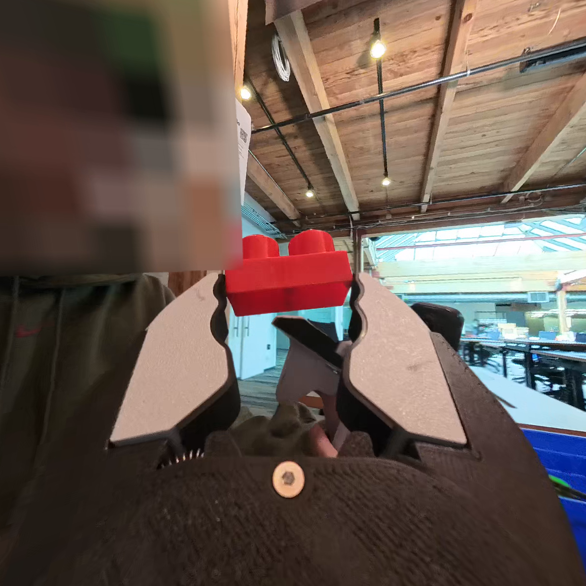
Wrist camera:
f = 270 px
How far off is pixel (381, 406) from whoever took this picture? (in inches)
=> 2.7 inches
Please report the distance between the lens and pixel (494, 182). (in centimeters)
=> 453.0 centimeters
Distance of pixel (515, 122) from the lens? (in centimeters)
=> 326.3 centimeters
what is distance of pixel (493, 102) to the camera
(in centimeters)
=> 297.8 centimeters
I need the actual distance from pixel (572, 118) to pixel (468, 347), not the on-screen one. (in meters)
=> 3.606 meters
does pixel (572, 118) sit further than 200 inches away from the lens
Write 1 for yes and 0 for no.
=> 0
